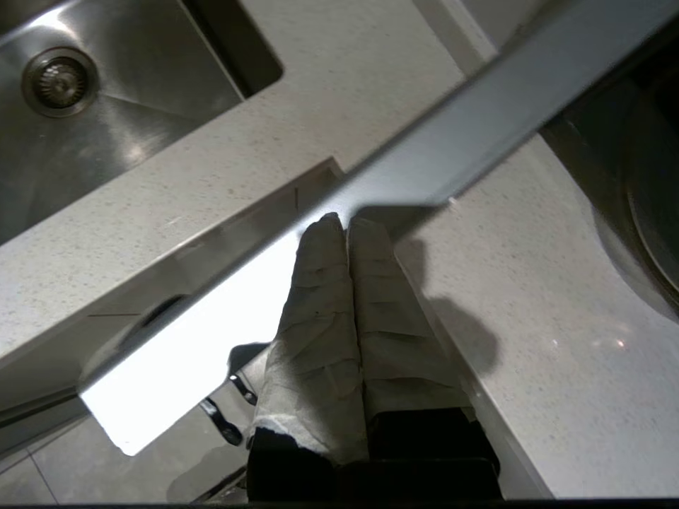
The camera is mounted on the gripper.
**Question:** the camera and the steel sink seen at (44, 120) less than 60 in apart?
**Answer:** yes

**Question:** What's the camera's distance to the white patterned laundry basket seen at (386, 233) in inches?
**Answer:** not found

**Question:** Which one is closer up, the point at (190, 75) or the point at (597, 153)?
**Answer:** the point at (597, 153)

